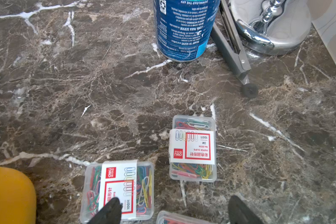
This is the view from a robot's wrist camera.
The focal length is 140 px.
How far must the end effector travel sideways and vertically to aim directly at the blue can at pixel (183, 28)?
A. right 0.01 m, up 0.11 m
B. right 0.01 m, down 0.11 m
A

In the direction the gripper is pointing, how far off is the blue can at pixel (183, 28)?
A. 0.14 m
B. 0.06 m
A

